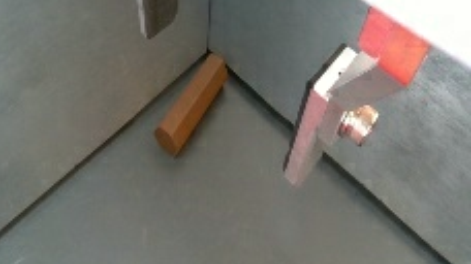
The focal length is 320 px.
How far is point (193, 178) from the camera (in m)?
0.333
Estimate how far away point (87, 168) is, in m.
0.338
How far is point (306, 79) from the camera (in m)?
0.344
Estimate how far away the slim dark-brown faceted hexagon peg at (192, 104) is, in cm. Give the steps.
Actual size ≈ 3.2 cm
Edge pixels: (180, 96), (206, 113)
Size in pixels = √((206 − 180)² + (113 − 96)²) = 31 px
Distance from the camera = focal length × actual size / size in pixels = 320 × 3.2 / 31 = 33.0 cm
